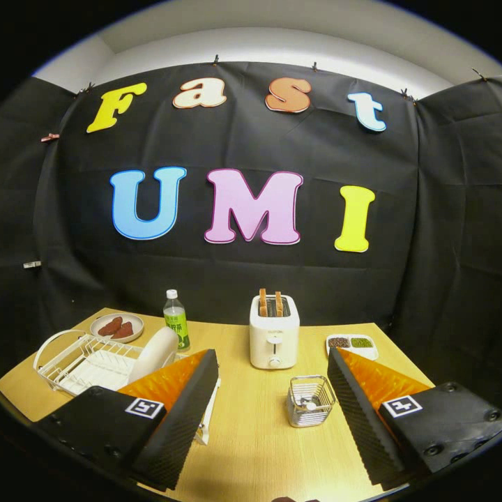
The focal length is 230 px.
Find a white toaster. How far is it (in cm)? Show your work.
Location: (272, 330)
Endpoints: (249, 331), (298, 331)
Span in pixels = 298 - 249 = 49 px
Physical span: about 11.1 cm
Distance from the camera = focal length * physical span / span in pixels = 230 * 11.1 / 49 = 52.1 cm
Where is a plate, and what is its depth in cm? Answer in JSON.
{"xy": [130, 318], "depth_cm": 68.2}
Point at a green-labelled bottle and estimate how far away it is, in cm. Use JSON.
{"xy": [173, 311], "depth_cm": 53.9}
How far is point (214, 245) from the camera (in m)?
0.784
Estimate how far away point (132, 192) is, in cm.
69.8
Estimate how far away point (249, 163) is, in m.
0.749
